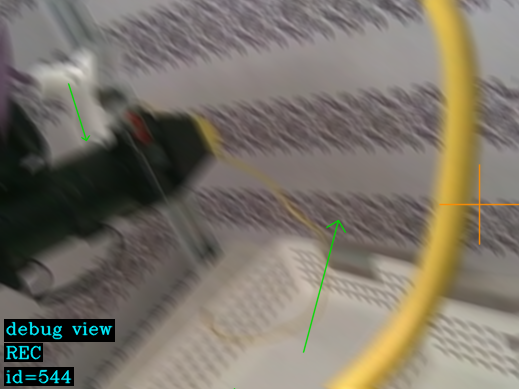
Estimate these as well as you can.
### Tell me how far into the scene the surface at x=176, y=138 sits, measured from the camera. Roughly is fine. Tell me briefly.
18 inches, roughly.

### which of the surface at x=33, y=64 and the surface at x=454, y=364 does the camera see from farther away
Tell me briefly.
The surface at x=33, y=64.

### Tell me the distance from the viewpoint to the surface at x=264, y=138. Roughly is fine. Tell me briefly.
Around 29 inches.

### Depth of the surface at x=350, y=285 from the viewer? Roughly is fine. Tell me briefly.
27 inches from the camera.

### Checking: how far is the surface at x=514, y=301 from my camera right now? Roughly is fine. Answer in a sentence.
It's roughly 24 inches from the lens.

